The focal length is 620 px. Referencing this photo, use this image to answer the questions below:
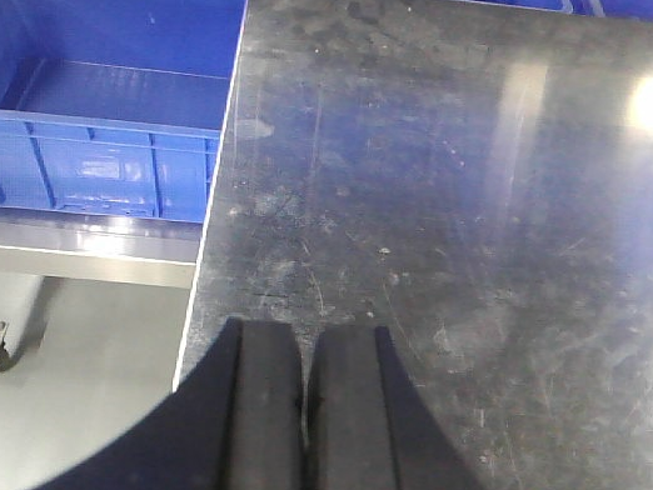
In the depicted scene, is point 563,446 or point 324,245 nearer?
point 563,446

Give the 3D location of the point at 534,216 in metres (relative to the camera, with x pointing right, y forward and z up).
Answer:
(0.116, 0.355, 0.016)

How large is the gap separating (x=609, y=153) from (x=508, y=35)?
0.418 ft

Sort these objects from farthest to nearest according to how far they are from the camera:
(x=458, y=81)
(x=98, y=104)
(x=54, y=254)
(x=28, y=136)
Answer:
(x=98, y=104) → (x=54, y=254) → (x=28, y=136) → (x=458, y=81)

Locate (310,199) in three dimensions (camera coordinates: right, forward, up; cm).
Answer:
(-0.9, 34.2, 2.5)

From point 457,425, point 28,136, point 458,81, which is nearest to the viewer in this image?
point 457,425

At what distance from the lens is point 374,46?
43.9cm

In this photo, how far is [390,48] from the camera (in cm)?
44.0

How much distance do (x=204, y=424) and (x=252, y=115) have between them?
315 millimetres

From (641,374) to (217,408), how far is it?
0.882 feet

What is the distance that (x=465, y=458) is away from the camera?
263 mm

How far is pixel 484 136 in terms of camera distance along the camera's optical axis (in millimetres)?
393

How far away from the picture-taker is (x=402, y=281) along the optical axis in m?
0.315

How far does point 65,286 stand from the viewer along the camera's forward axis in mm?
1237

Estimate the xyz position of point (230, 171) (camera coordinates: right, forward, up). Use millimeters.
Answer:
(-54, 347, 42)

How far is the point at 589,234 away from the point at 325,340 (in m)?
0.285

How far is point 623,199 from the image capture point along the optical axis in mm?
373

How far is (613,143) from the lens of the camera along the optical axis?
0.403m

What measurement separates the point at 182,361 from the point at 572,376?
6.99 inches

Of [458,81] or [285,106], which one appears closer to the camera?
[285,106]

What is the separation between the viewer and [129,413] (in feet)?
3.599

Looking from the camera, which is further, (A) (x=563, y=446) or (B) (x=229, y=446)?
(A) (x=563, y=446)

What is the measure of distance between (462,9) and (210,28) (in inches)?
22.49
